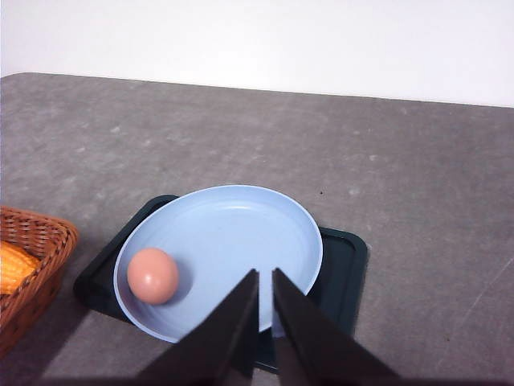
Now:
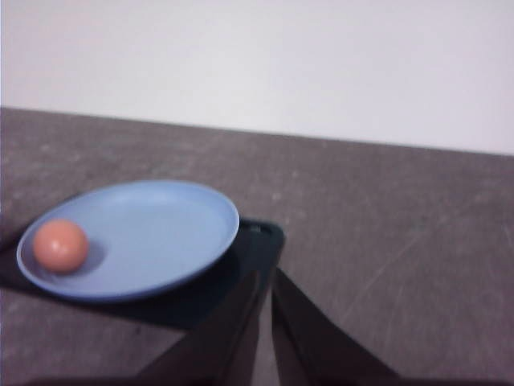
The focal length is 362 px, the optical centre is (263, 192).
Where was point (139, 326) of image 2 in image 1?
hidden
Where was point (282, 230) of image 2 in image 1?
[365, 242]
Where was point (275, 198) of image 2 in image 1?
[353, 193]
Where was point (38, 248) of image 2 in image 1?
[134, 280]
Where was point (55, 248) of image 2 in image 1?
[149, 281]
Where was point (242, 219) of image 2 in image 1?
[320, 228]
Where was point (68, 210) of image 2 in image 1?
[152, 224]
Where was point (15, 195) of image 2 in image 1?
[98, 195]
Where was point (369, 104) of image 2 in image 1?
[461, 60]
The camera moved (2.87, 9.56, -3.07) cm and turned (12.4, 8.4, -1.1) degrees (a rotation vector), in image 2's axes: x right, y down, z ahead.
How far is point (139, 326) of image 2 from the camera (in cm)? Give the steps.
Match in image 1: hidden, so can't triangulate
Depth by eye ~ 28.5 cm
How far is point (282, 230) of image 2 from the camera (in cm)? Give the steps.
Match in image 1: (365, 242)
Lens distortion: small
Corrected for the turn = (365, 242) rotated by (-12.4, -8.4, 1.1) degrees = (312, 324)
Parallax in y = 324 - 230 = 94 px
Pixels from centre = 324 - 192 = 132 px
Depth = (focal length * move down - pixels from centre * move ahead) / parallax = (362 * 9.56 - 132 * (-3.07)) / 94 = (3460.72 - (-405.24)) / 94 = 3865.96 / 94 = 41.1 cm
